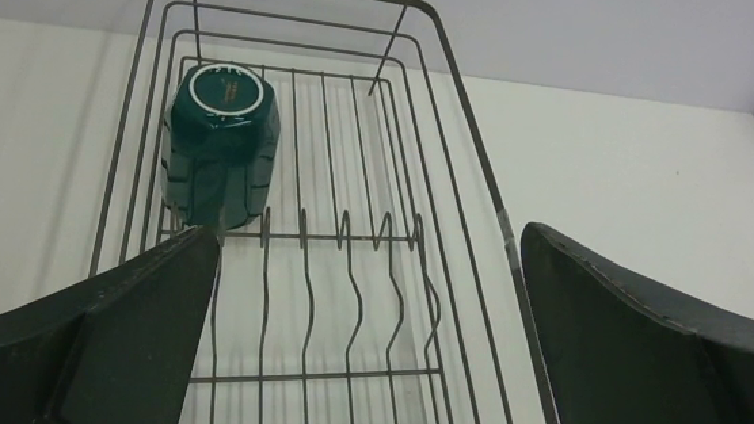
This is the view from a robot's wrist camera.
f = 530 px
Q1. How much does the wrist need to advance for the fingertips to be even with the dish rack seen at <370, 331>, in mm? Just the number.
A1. 86

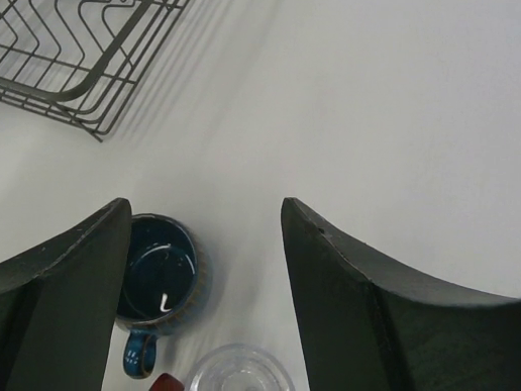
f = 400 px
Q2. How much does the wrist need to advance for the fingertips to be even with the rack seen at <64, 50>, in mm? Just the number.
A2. 296

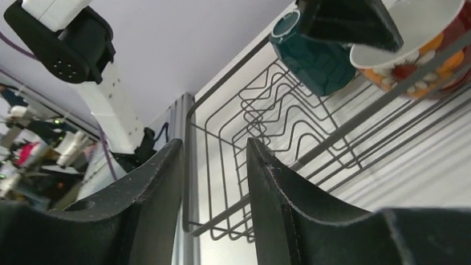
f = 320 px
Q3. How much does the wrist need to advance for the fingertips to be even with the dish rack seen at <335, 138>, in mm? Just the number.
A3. 72

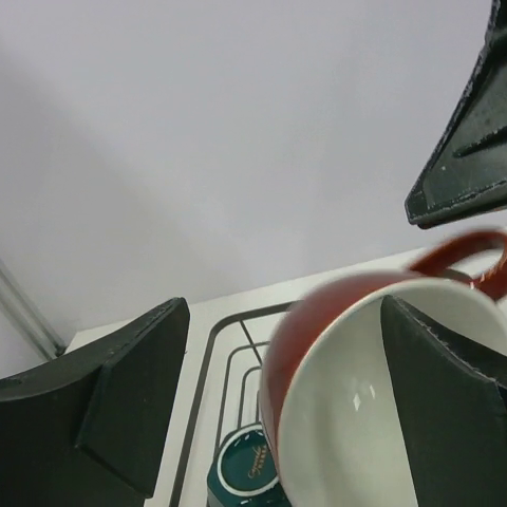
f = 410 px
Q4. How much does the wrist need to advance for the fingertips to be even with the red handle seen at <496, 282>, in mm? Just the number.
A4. 22

